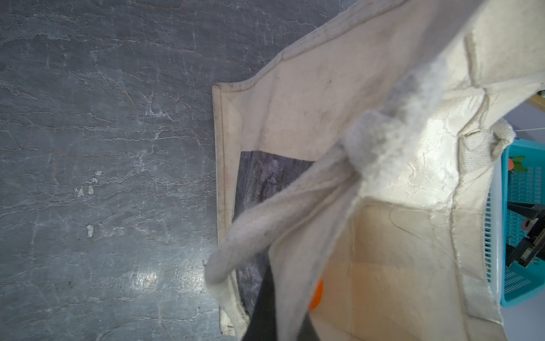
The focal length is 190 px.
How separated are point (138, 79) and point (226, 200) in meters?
0.198

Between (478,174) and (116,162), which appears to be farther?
(116,162)

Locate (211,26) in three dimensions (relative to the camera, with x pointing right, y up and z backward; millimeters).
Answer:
(-97, 203, -291)

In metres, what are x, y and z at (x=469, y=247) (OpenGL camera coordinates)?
(0.250, -0.096, -0.245)

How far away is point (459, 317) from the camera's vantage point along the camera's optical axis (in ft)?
0.727

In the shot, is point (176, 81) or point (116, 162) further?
point (176, 81)

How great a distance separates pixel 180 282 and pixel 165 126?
0.213 metres

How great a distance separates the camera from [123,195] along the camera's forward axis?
25.4 cm

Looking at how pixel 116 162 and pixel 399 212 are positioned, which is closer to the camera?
pixel 116 162

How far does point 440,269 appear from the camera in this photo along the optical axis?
247 millimetres

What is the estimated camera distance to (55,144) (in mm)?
229

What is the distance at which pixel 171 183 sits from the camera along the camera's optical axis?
0.901 ft

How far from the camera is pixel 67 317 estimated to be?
0.772 feet

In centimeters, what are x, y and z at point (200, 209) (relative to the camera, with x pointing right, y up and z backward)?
(-11.3, -5.8, -28.9)

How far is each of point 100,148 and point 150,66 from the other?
0.121 m

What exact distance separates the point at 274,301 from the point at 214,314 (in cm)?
30.5

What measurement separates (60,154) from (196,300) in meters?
0.254

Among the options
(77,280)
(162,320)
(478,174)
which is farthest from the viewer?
(162,320)

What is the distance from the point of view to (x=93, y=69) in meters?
0.241

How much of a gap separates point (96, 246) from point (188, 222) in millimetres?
109

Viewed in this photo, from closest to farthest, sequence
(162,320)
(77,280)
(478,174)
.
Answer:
1. (478,174)
2. (77,280)
3. (162,320)

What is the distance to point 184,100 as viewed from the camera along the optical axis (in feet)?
0.916

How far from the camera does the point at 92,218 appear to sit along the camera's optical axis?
0.243 metres
